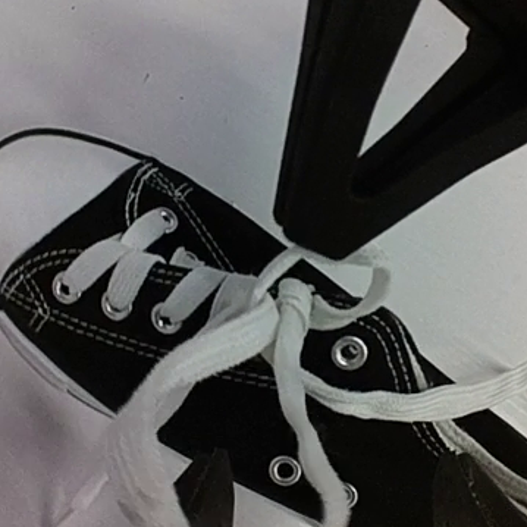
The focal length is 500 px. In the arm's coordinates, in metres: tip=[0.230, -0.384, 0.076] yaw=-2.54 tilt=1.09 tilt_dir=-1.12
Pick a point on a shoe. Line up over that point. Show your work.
Shoe: at (135, 288)
Where the gripper would land: (301, 488)
Gap right in the picture ≈ -0.052 m
Gap up in the picture ≈ 0.048 m
Picture right, in the arm's axes = (cos(yaw), sin(yaw)) = (cos(-2.54), sin(-2.54)) = (-0.824, -0.566)
Picture up, in the arm's axes = (-sin(yaw), cos(yaw)) = (0.566, -0.824)
Move = gap right · picture right + gap up · picture up = -0.052 · (-0.824, -0.566) + 0.048 · (0.566, -0.824) = (0.070, -0.010) m
New position = tip + move = (0.230, -0.384) + (0.070, -0.010) = (0.300, -0.394) m
Length of the move = √(0.070² + (-0.010)²) = 0.071 m
Already lined up (within 0.02 m)? 0.071 ≥ 0.02, so no
